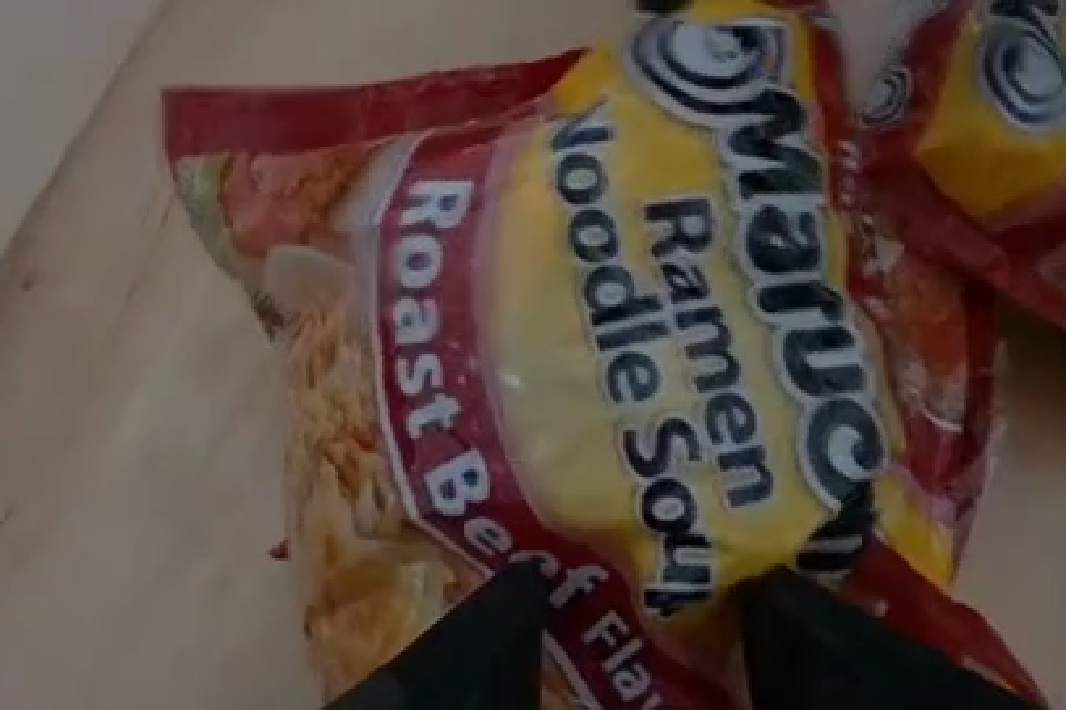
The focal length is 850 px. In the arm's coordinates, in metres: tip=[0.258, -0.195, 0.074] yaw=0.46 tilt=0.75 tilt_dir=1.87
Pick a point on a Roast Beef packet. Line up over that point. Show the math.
Roast Beef packet: at (622, 344)
Where the gripper would land: (653, 603)
Offset right in the image: about -0.009 m
Offset up in the image: about 0.023 m
Image right, in the arm's axes = (cos(yaw), sin(yaw)) = (cos(0.46), sin(0.46)) = (0.896, 0.444)
Image up, in the arm's axes = (-sin(yaw), cos(yaw)) = (-0.444, 0.896)
Move = offset right * image right + offset up * image up = -0.009 * (0.896, 0.444) + 0.023 * (-0.444, 0.896) = (-0.018, 0.017) m
Target = tip + move = (0.258, -0.195) + (-0.018, 0.017) = (0.240, -0.178) m
Distance to move = sqrt((-0.018)^2 + 0.017^2) = 0.025 m
Lined up already (within 0.02 m)? 0.025 >= 0.02, so no
